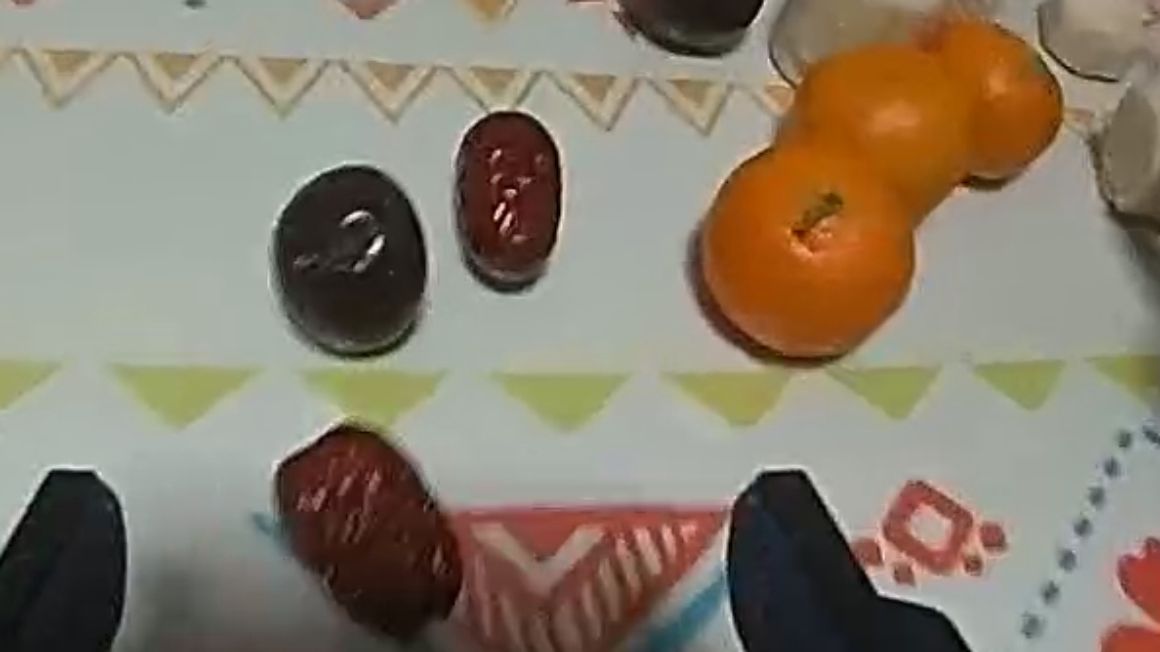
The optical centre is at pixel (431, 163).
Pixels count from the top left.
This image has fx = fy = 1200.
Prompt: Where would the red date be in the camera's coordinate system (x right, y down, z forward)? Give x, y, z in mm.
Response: (-8, 52, 160)

